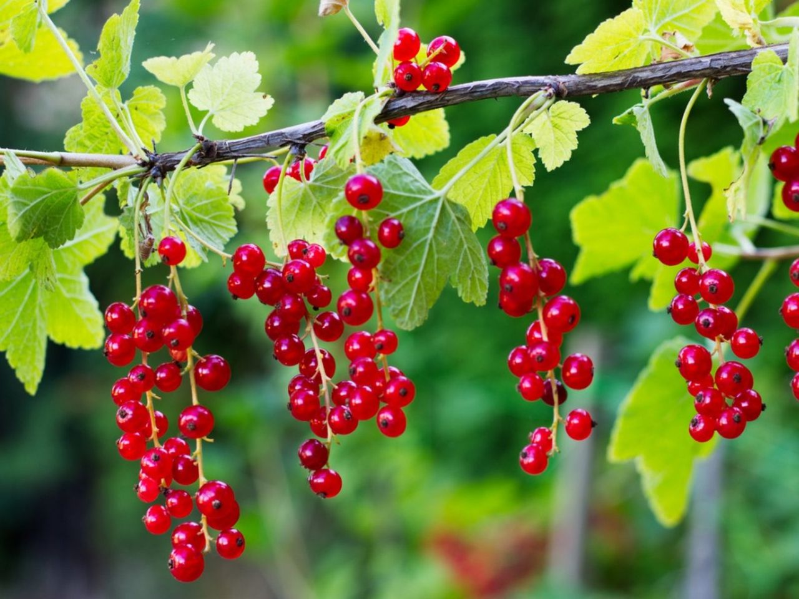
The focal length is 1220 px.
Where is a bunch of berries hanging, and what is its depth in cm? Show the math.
Position in the image: (153, 423)
Edges: (160, 244), (198, 576)
Span in pixels = √((198 − 160)² + (576 − 244)²) = 334 px
Physical span ≈ 7.9 cm
Depth = focal length × physical span / span in pixels = 1220 × 7.9 / 334 = 28.9 cm
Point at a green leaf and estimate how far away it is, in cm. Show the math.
Position in the image: (669, 438)
Edges: (656, 350), (664, 525)
Span in pixels = √((664 − 656)² + (525 − 350)²) = 175 px
Physical span ≈ 5.6 cm
Depth = focal length × physical span / span in pixels = 1220 × 5.6 / 175 = 39.0 cm
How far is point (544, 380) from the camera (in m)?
0.27
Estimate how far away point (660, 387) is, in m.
0.37
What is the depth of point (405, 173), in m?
0.27
